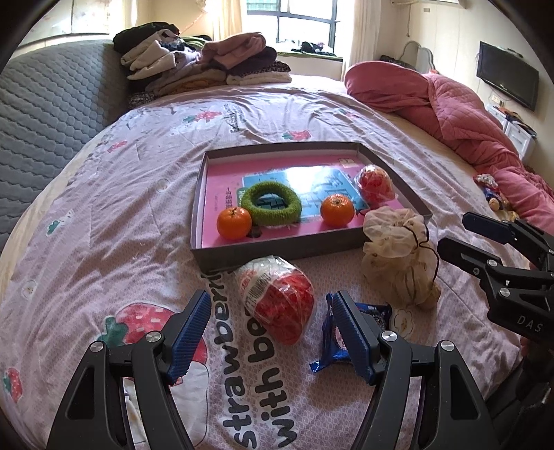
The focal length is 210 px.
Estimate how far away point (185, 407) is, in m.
0.12
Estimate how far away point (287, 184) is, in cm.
31.3
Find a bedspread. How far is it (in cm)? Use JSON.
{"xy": [106, 266], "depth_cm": 21.0}
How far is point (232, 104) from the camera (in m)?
0.60
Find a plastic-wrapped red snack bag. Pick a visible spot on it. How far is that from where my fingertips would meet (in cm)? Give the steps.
Where the fingertips would meet: at (273, 293), depth ≈ 13.1 cm
Plastic-wrapped red snack bag: at (276, 293), depth ≈ 14.7 cm
Forward = object depth - fingertip depth = 14.7 - 13.1 = 1.6 cm
Right of the fingertips ≈ 0.2 cm
Down from the fingertips ≈ 0.4 cm
Straight-line distance = √(forward² + right² + down²) = √(1.6² + 0.2² + 0.4²) = 1.7 cm
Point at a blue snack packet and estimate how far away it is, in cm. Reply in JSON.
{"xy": [333, 350], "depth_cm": 14.0}
